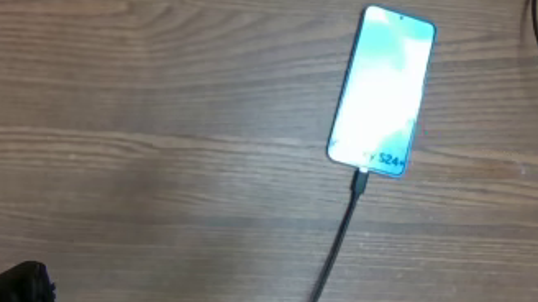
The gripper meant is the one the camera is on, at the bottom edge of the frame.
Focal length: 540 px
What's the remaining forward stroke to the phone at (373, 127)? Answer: roughly 37.3 centimetres
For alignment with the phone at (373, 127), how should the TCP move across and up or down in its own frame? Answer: right 5.8 centimetres, then down 17.1 centimetres
